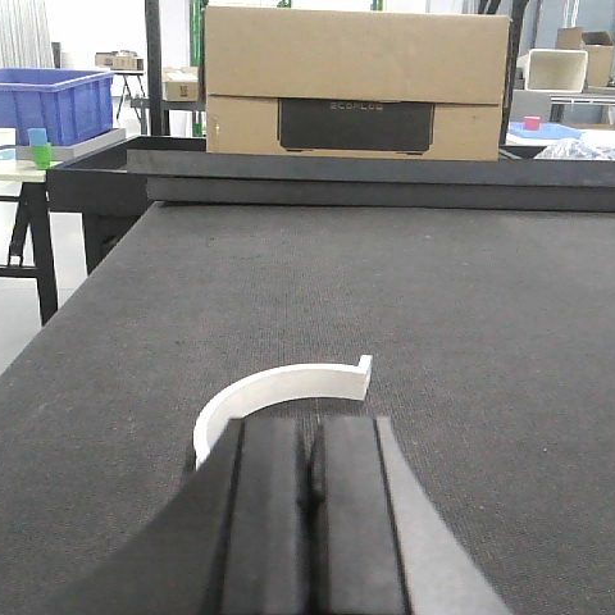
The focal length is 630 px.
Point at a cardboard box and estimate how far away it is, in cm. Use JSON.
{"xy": [356, 83], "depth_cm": 99.1}
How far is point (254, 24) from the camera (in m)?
0.964
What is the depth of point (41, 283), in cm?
161.2
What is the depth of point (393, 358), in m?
0.512
